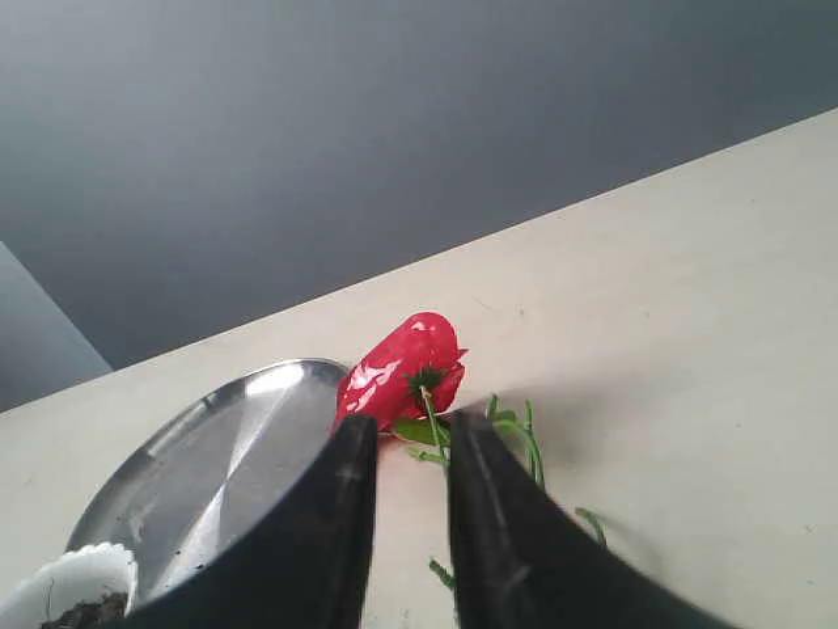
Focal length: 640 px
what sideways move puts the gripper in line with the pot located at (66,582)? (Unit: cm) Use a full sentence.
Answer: To be in line with the pot located at (66,582), the fingertips should slide 19.6 cm to the left.
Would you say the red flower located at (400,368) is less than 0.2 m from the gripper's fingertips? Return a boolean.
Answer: false
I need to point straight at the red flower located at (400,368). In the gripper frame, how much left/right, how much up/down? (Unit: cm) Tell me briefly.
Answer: You'd move 0.7 cm to the left and 10.9 cm down.
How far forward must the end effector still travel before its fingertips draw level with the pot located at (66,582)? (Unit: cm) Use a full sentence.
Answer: The pot located at (66,582) lies ahead of the gripper tips, along the gripper axis, by 18.7 cm.
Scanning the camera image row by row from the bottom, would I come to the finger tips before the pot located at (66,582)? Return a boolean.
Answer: False.
